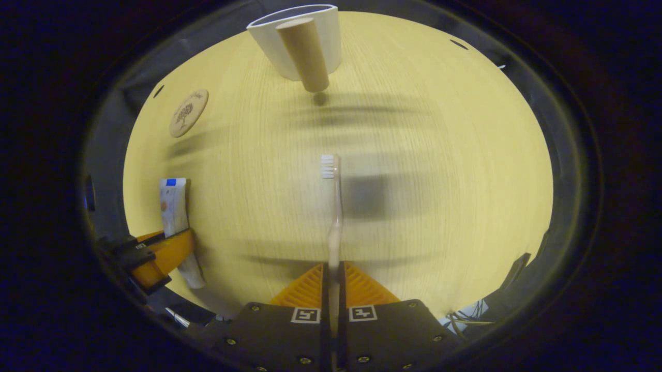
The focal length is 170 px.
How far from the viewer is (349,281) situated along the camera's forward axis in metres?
0.104

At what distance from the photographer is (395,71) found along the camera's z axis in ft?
0.424

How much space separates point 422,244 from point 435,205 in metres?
0.042

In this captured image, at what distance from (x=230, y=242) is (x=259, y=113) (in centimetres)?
15.3

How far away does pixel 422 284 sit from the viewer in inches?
5.15

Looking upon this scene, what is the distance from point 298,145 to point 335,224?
0.271ft

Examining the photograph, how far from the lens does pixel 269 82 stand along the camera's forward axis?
0.459ft

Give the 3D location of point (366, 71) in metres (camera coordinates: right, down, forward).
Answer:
(0.037, -0.146, 0.132)

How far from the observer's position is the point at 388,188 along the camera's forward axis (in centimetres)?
13.2

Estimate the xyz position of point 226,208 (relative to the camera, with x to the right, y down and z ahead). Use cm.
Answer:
(-10.6, 2.1, 14.3)

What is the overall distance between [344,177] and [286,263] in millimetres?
104

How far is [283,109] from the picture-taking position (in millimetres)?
139

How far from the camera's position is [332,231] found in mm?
135

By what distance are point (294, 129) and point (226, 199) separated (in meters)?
0.102

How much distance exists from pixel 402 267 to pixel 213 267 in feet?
0.700

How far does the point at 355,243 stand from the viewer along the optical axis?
13.5 centimetres

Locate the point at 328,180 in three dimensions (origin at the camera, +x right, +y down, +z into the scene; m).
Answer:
(-0.003, -0.010, 0.136)

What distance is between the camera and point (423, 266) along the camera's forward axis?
13.1 centimetres
